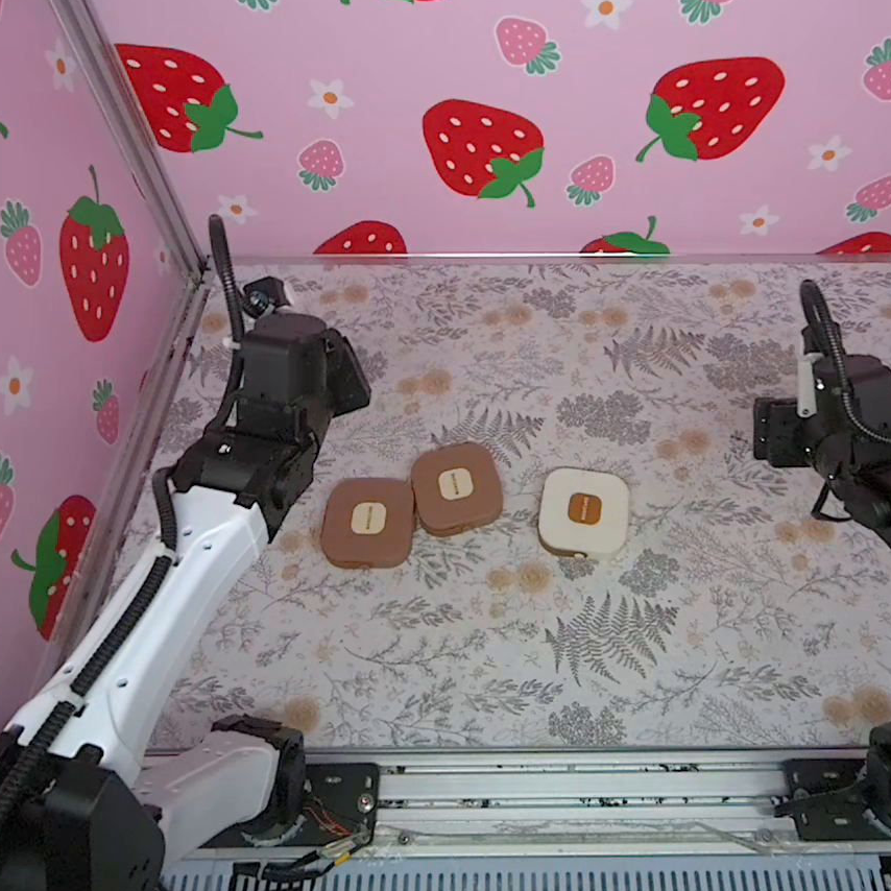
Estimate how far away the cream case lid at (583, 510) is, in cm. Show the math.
Real size ≈ 11.3 cm
Edge pixels: (538, 510), (628, 510)
Size in the image = 628 - 538 = 90 px
Focal length ≈ 760 px
Depth = focal length × real size / size in the image = 760 × 11.3 / 90 = 95.4 cm
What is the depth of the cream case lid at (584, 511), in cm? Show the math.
Real size ≈ 10.5 cm
Edge pixels: (584, 468), (584, 554)
Size in the image = 554 - 468 = 86 px
Depth = focal length × real size / size in the image = 760 × 10.5 / 86 = 92.8 cm
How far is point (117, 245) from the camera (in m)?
1.045
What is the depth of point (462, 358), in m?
1.113
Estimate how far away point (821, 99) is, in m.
1.052
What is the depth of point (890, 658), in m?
0.840
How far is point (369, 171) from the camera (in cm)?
114.4
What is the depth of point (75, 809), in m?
0.378
